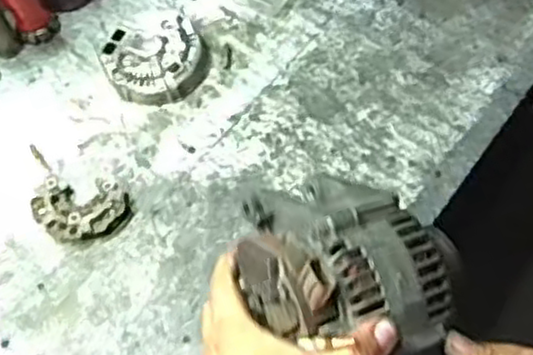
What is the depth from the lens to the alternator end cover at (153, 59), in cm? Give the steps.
Edge pixels: (98, 59), (209, 59)
Physical span across the line of sight: about 12.7 cm
Apparent span = 209 - 98 = 111 px
Focal length: about 720 px
Distance = focal length * physical span / apparent span = 720 * 12.7 / 111 = 82.4 cm
